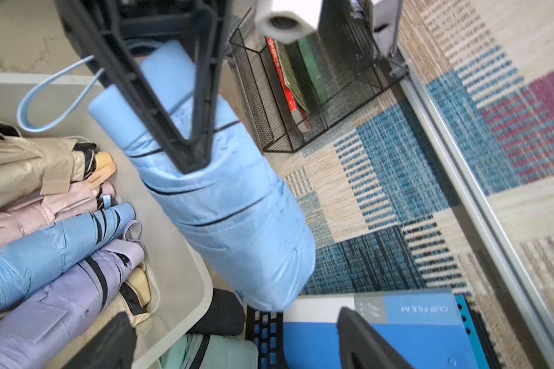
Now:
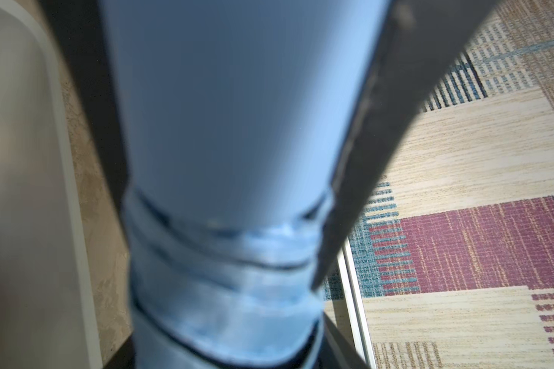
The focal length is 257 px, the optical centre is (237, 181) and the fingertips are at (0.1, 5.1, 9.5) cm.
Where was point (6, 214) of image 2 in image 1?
[137, 197]
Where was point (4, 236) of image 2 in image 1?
[140, 210]
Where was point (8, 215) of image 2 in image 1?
[138, 198]
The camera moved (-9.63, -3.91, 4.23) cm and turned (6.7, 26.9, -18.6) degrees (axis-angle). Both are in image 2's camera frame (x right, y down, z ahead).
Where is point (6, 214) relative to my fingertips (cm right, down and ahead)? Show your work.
Same point in image 1: (137, 197)
Lens distortion: small
Corrected for the turn = (137, 197) rotated by (-6.7, -26.9, 18.6) degrees = (-55, 168)
Disparity in x = -55 − 6 = -61 px
Pixels from centre = -55 − 237 = -292 px
Depth = (focal length × move right − pixels from centre × move ahead) ÷ disparity = (257 × (-9.63) − (-292) × 4.23) ÷ (-61) = (-2474.91 − (-1235.16)) ÷ (-61) = -1239.75 ÷ (-61) = 20.3 cm
Right of the camera ≈ -18.3 cm
Down from the camera ≈ 2.4 cm
Offset = (right, down, depth) − fingertips = (-18.3, 2.4, 20.3) − (0.1, 5.1, 9.5) = (-18.4, -2.7, 10.8) cm
Between the fingers? no
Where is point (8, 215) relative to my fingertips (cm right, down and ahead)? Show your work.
Same point in image 1: (138, 198)
Lens distortion: small
Corrected for the turn = (138, 198) rotated by (-6.7, -26.9, 18.6) degrees = (-54, 170)
Disparity in x = -54 − 8 = -62 px
Pixels from centre = -54 − 237 = -291 px
Depth = (focal length × move right − pixels from centre × move ahead) ÷ disparity = (257 × (-9.63) − (-291) × 4.23) ÷ (-62) = (-2474.91 − (-1230.93)) ÷ (-62) = -1243.98 ÷ (-62) = 20.1 cm
Right of the camera ≈ -18.0 cm
Down from the camera ≈ 2.5 cm
Offset = (right, down, depth) − fingertips = (-18.0, 2.5, 20.1) − (0.1, 5.1, 9.5) = (-18.1, -2.6, 10.6) cm
Between the fingers? no
